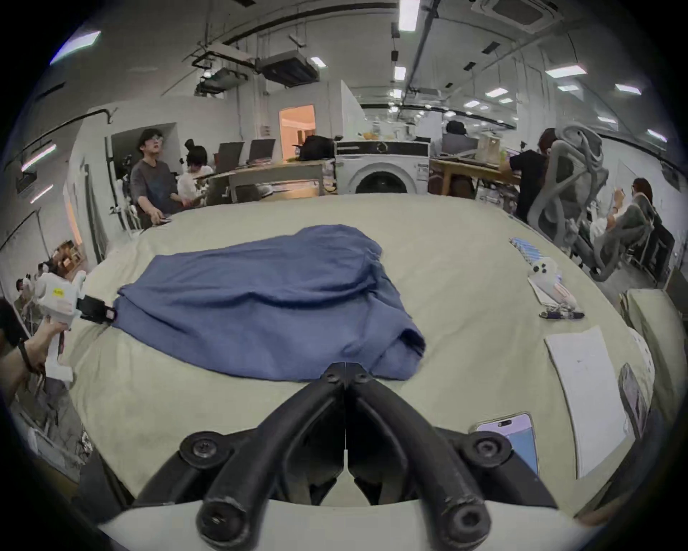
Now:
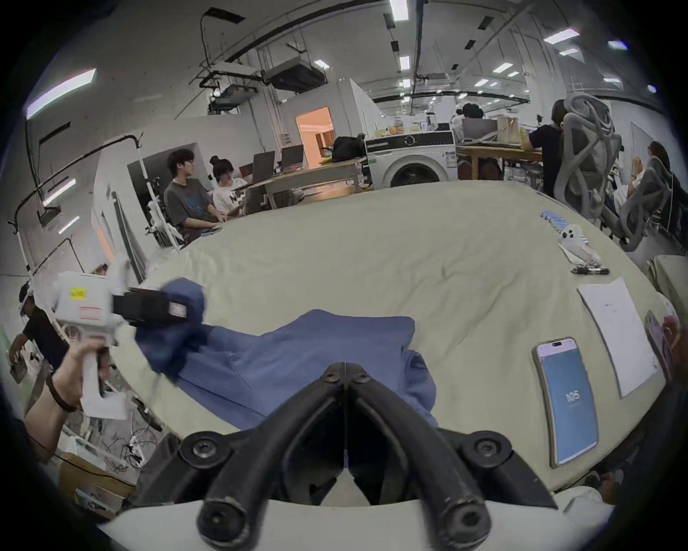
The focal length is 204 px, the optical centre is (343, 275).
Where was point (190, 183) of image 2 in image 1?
[158, 165]
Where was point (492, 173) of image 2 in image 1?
[464, 191]
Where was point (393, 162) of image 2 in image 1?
[362, 168]
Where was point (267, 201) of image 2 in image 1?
[229, 194]
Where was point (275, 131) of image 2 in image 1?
[256, 122]
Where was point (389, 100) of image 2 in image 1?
[376, 108]
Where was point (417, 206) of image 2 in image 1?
[372, 217]
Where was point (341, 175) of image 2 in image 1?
[307, 175]
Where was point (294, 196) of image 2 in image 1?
[257, 192]
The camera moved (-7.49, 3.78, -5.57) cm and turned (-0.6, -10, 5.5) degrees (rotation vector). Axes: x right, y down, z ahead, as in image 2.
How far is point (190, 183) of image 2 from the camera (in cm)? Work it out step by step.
In image 1: (158, 165)
Lens distortion: too large to triangulate
Depth: about 132.8 cm
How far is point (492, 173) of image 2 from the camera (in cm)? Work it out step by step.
In image 1: (464, 191)
Lens distortion: too large to triangulate
Depth: about 126.3 cm
